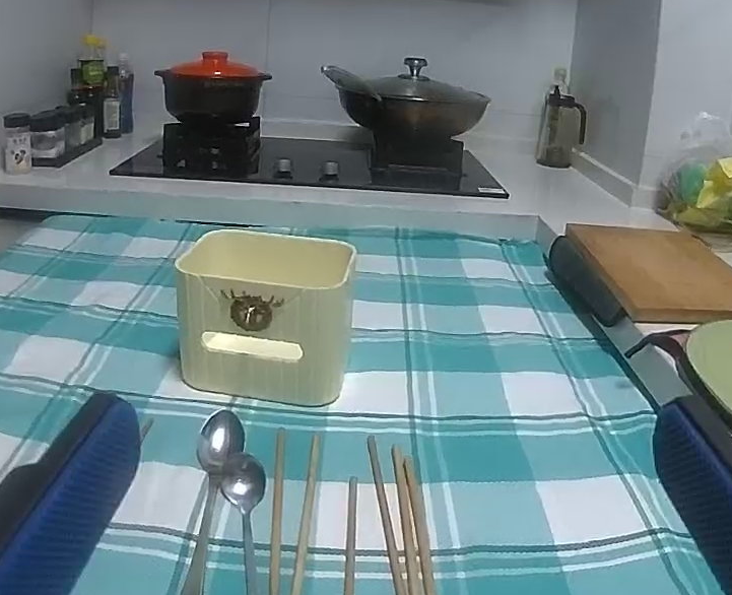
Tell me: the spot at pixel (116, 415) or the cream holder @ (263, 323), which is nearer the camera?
The spot at pixel (116, 415).
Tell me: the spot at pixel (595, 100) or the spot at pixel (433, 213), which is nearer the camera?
The spot at pixel (433, 213).
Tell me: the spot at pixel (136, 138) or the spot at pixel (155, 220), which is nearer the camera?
The spot at pixel (155, 220).
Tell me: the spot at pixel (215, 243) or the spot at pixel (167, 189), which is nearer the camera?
The spot at pixel (215, 243).
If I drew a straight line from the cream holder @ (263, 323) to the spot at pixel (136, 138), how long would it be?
104.1 cm.
